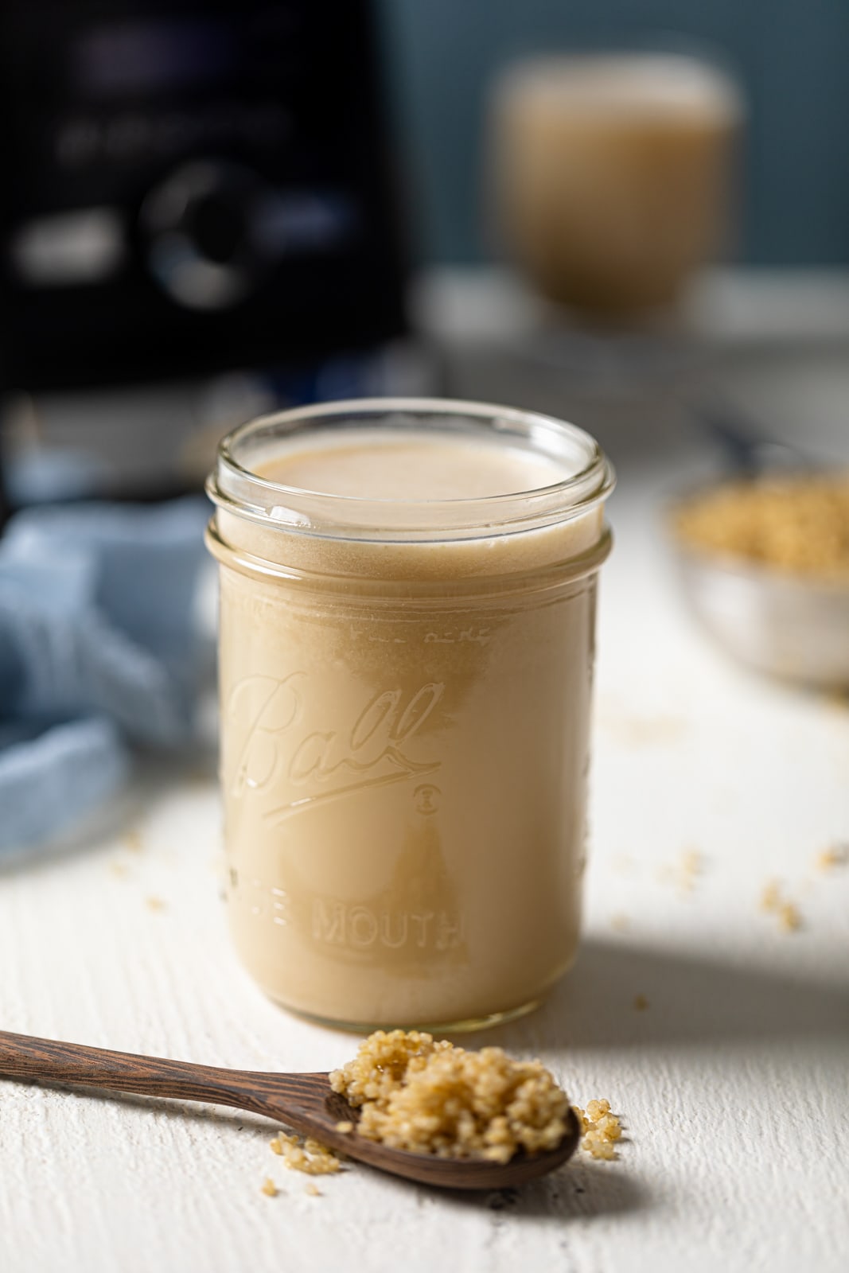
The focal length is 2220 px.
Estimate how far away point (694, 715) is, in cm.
64.1
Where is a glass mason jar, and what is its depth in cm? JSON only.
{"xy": [406, 704], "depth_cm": 45.0}
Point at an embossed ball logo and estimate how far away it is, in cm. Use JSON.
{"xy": [329, 749], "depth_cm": 45.6}
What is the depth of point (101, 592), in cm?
62.1
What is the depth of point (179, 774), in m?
0.599
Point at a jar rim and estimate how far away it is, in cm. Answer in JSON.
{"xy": [413, 512], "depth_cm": 44.8}
